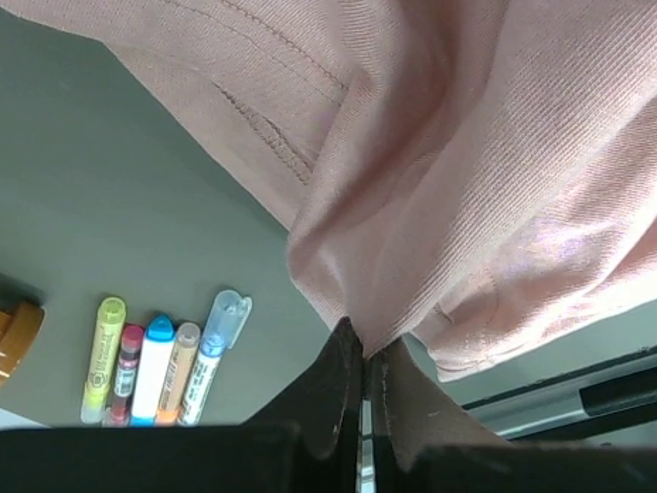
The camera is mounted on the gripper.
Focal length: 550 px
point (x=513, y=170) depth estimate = 11cm
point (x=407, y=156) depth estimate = 15cm
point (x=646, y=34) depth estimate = 10cm
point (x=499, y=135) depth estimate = 11cm
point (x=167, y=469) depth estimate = 3cm
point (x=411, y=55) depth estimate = 14cm
